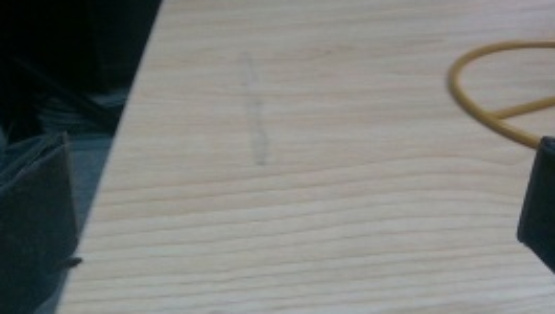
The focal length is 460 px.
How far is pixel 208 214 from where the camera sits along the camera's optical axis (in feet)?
0.665

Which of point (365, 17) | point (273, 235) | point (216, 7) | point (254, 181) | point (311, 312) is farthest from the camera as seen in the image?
point (216, 7)

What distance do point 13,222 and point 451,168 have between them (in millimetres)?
200

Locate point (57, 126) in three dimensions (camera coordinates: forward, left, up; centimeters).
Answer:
(136.4, 67.8, 9.4)

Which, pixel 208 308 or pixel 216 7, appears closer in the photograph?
pixel 208 308

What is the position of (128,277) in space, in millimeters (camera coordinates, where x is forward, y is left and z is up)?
(175, 57, -46)

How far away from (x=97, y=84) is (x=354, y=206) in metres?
1.399

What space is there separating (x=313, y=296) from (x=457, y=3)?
14.70 inches

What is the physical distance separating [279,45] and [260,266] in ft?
0.757

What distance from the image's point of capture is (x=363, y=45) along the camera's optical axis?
358 millimetres

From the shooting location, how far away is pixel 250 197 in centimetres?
21.1

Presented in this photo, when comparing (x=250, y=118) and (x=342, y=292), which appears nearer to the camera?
(x=342, y=292)

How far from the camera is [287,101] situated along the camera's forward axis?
0.941 feet

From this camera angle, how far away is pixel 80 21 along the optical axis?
1.320 meters

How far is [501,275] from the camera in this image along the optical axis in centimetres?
17.1

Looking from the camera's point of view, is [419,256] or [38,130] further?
[38,130]

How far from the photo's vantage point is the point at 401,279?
171 mm

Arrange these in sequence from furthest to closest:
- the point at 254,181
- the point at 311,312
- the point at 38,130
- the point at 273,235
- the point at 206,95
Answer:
the point at 38,130 > the point at 206,95 > the point at 254,181 > the point at 273,235 > the point at 311,312

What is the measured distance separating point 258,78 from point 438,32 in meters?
0.164

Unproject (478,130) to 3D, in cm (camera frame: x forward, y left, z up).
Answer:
(25.0, -10.8, 1.4)

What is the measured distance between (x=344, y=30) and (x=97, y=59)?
1.208 metres

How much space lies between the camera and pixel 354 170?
0.738 ft

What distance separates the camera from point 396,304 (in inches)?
6.38
